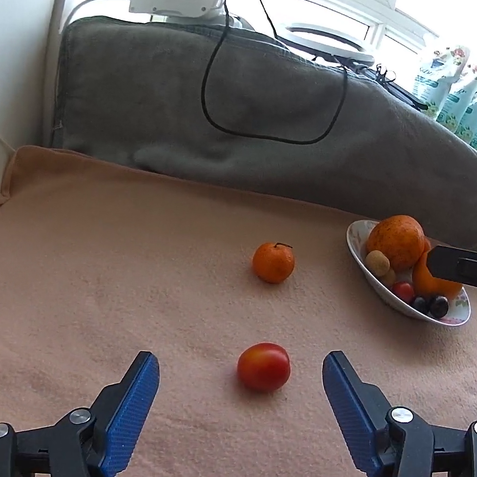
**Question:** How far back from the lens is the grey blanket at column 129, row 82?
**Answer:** 26.9 cm

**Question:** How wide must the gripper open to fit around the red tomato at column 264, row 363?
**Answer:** 3.3 cm

